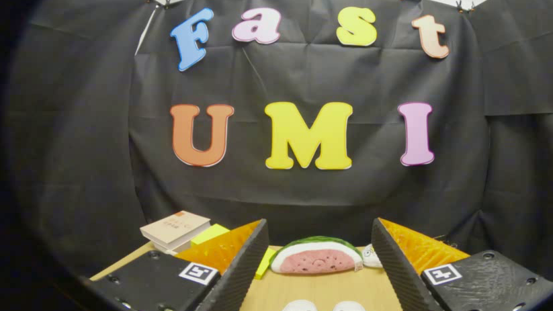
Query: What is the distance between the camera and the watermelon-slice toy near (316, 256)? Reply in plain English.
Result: The watermelon-slice toy near (316, 256) sits 59.9 centimeters from the camera.
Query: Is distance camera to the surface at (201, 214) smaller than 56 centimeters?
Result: No
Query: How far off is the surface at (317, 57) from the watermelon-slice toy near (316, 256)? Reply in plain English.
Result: A string stretched from the watermelon-slice toy near (316, 256) to the surface at (317, 57) would measure 88.6 centimeters.
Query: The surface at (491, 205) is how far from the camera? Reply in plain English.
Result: Seen from the camera, the surface at (491, 205) lies at a depth of 63.9 centimeters.
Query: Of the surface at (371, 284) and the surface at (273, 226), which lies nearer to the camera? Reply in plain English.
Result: Between the surface at (371, 284) and the surface at (273, 226), the one more in the foreground is the surface at (371, 284).
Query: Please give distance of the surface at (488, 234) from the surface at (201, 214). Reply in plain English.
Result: The vector from the surface at (488, 234) to the surface at (201, 214) has a length of 141.8 centimeters.
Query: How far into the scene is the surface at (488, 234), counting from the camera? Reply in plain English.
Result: The depth at the surface at (488, 234) is 61.3 centimeters.
